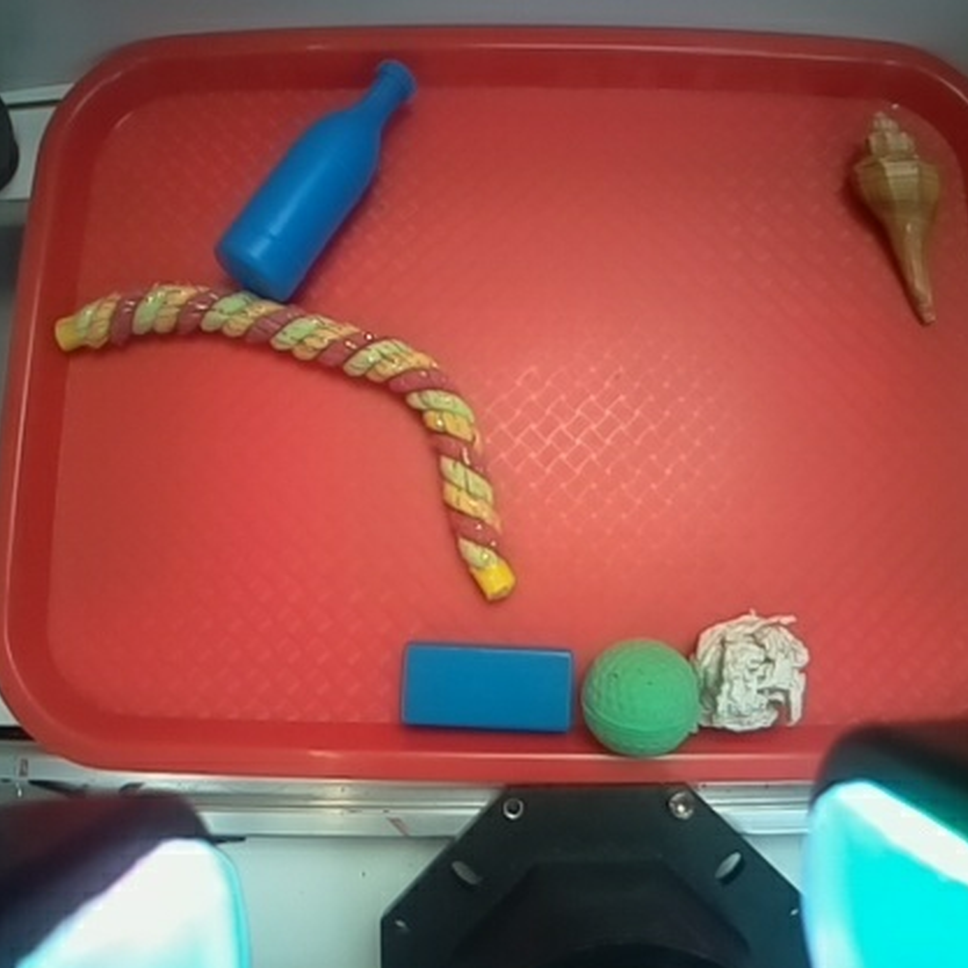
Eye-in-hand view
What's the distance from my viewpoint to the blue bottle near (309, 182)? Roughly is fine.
Approx. 31 cm
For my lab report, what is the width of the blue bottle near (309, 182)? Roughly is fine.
Approx. 4 cm
